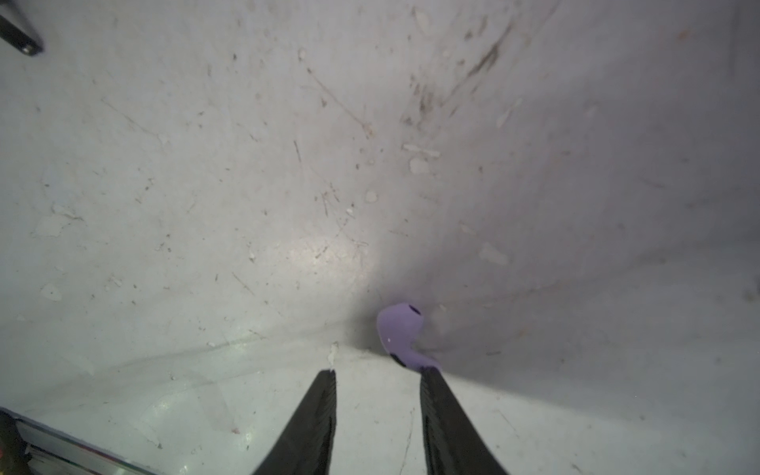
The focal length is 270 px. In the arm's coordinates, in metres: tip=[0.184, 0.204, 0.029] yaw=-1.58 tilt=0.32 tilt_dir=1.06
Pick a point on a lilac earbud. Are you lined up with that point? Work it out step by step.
Lilac earbud: pixel (399, 319)
Where the gripper would land: (382, 351)
Error right in the image ≈ 0.007 m
Error up in the image ≈ 0.016 m
Image right, in the arm's axes = (cos(yaw), sin(yaw)) = (cos(-1.58), sin(-1.58)) = (-0.009, -1.000)
Image up, in the arm's axes = (-sin(yaw), cos(yaw)) = (1.000, -0.009)
Move = error right × image right + error up × image up = 0.007 × (-0.009, -1.000) + 0.016 × (1.000, -0.009) = (0.016, -0.007) m
Goal = tip + move = (0.184, 0.204) + (0.016, -0.007) = (0.200, 0.197) m
Length of the move = √(0.016² + (-0.007)²) = 0.017 m
Lined up (within 0.02 m)? 0.017 < 0.02, so yes
